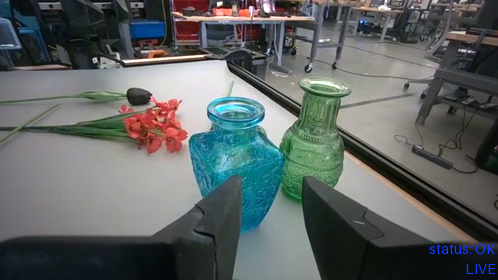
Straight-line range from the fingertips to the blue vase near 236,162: 3.5 inches.
